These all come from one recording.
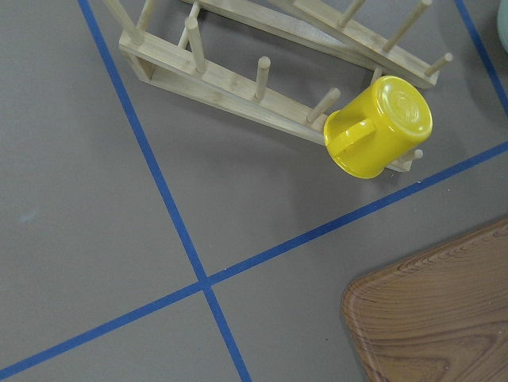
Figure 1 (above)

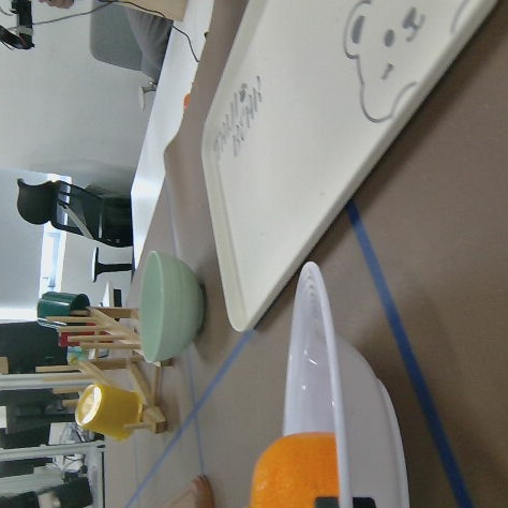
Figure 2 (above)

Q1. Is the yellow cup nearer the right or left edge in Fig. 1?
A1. Right

